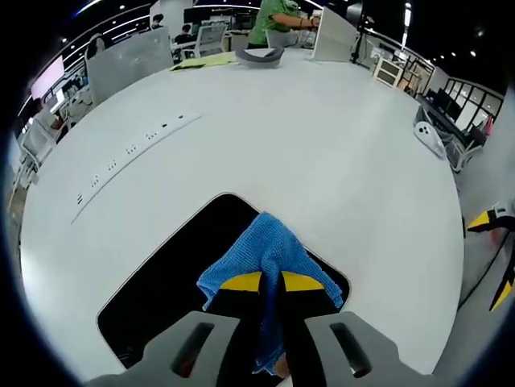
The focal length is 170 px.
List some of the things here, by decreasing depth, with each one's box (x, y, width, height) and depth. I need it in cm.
1. yellow cloth: [171, 52, 65, 19]; 54.0 cm
2. gray neck pillow: [235, 48, 50, 21]; 43.5 cm
3. black tablet: [97, 194, 252, 174]; 11.4 cm

